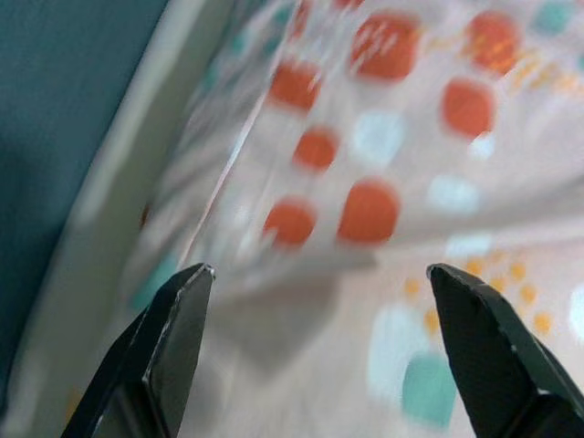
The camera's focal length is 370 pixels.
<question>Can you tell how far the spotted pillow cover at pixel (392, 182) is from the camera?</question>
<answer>177 mm</answer>
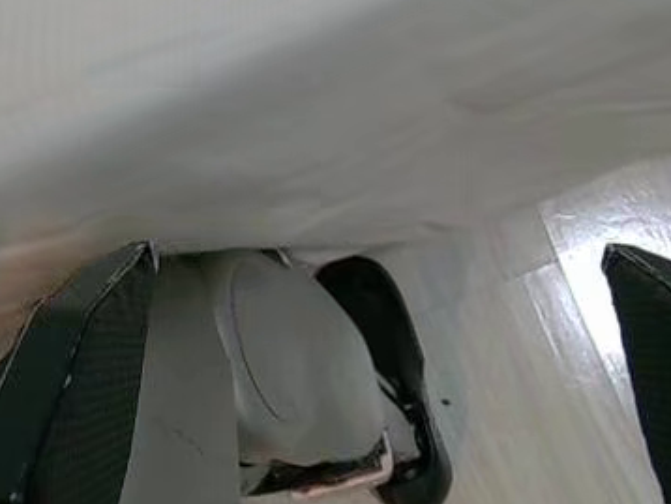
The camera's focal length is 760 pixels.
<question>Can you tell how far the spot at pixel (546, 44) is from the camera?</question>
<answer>201 mm</answer>
